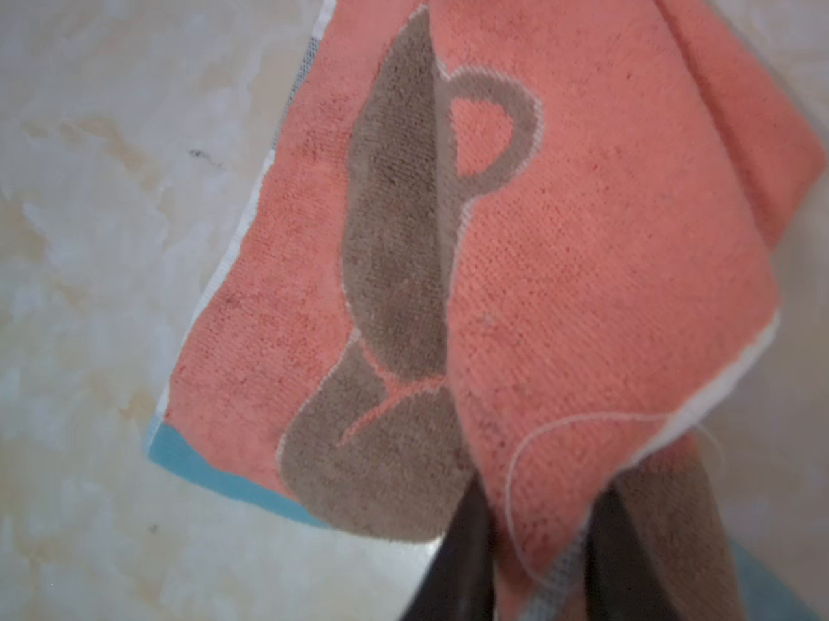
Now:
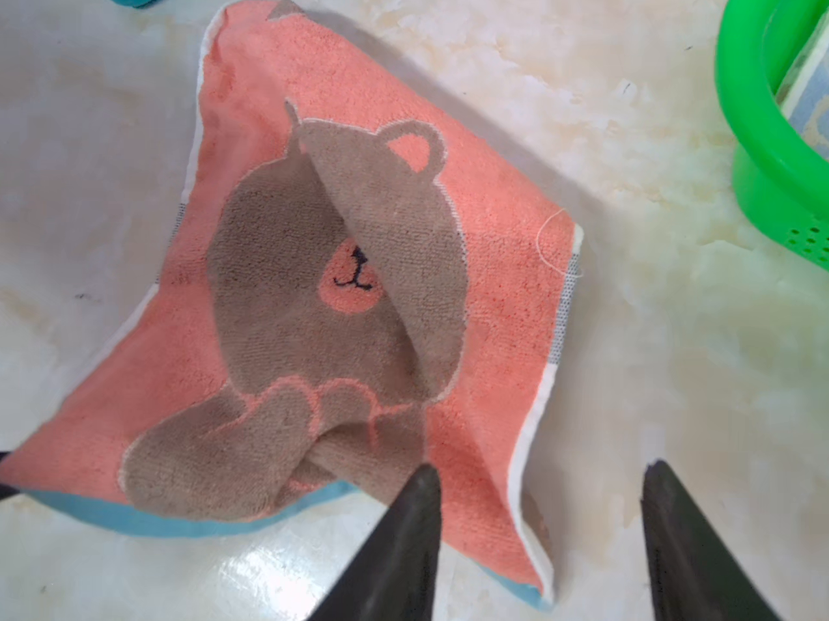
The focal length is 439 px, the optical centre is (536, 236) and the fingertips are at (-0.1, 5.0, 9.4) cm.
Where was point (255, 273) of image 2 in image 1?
[421, 177]
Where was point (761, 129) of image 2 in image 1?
out of view
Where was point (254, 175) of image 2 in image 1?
[422, 17]
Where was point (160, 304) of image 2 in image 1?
[275, 182]
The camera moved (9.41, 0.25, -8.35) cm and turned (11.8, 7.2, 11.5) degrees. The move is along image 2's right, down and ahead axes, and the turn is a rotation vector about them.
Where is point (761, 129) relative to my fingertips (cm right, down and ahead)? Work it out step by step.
In image 1: out of view, so can't triangulate
Depth by eye ≈ 14.4 cm
Right of the camera ≈ 7.4 cm
Down from the camera ≈ -3.3 cm
From the fingertips = (right, down, depth) - fingertips = (7.4, -3.3, 14.4) - (-0.1, 5.0, 9.4) = (7.5, -8.3, 5.0) cm
Between the fingers? no
